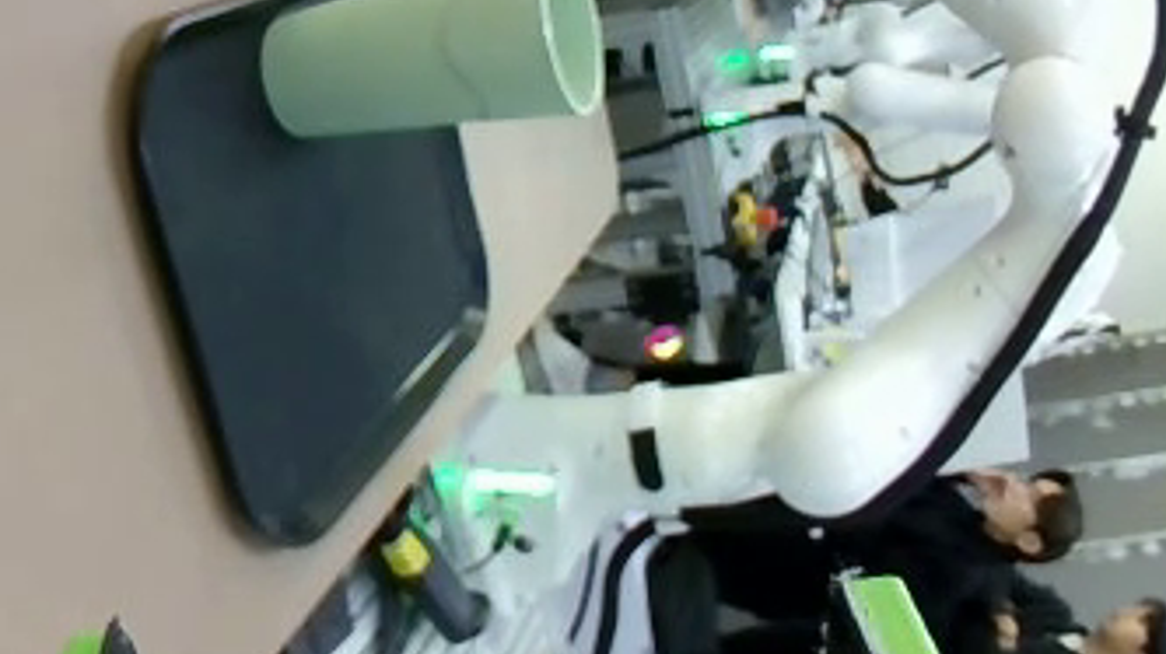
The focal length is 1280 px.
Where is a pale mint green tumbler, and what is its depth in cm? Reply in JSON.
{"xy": [495, 40], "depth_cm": 58.5}
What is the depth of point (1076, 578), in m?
4.049
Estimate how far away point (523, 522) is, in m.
1.125
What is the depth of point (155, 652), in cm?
50.7
